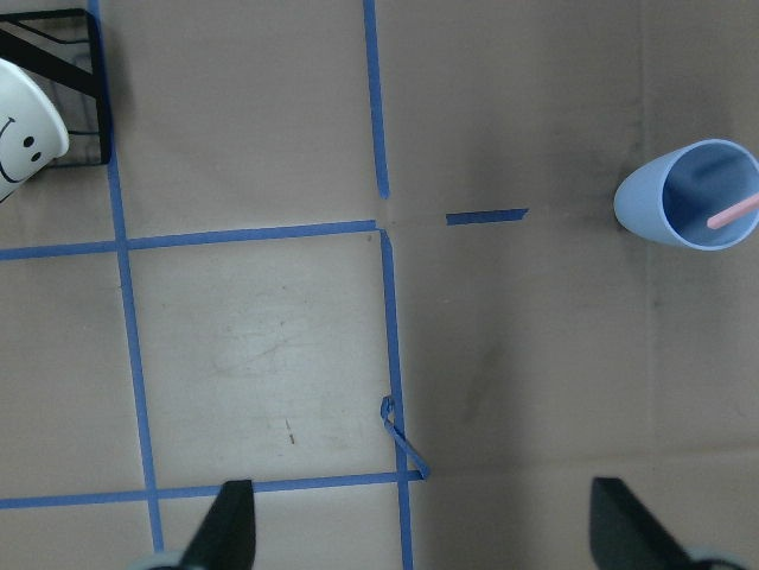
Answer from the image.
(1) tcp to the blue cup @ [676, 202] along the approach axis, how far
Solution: 33.4cm
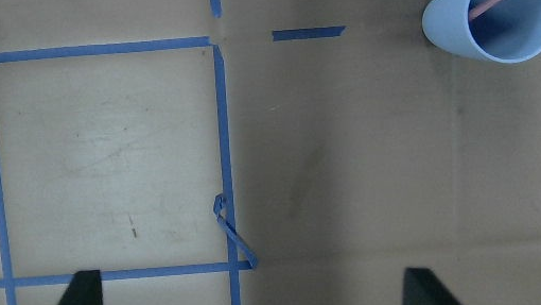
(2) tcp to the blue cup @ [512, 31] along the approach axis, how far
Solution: 28.3cm
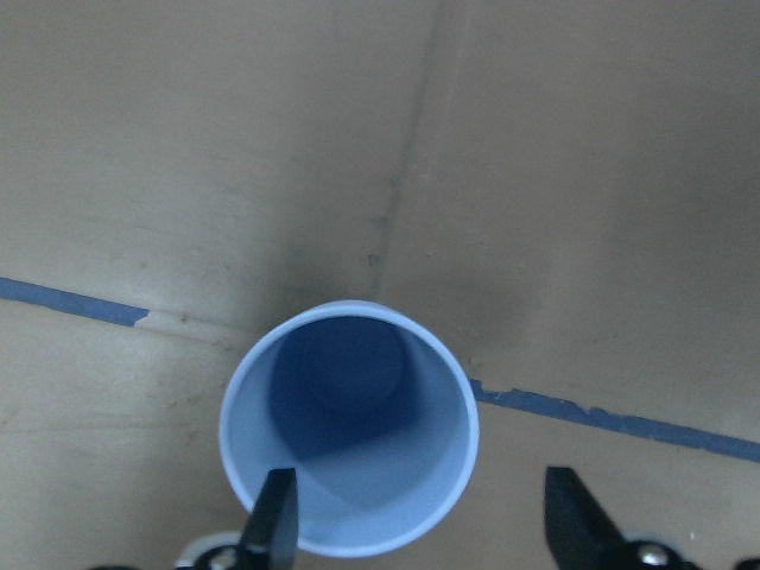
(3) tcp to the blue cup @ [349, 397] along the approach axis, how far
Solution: 11.0cm
